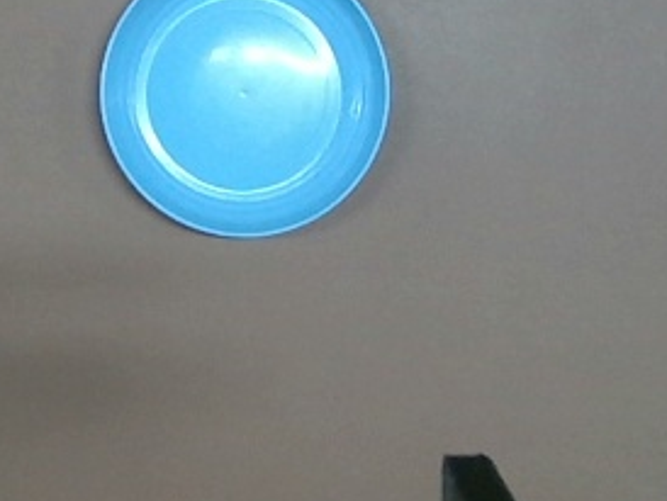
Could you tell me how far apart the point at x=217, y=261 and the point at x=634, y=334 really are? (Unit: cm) 30.4
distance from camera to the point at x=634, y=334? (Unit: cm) 71.5
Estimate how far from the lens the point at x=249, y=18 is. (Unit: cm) 64.2
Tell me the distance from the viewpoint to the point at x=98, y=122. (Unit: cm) 64.5
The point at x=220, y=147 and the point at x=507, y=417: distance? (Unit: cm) 28.3
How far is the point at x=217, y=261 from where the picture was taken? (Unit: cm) 67.0
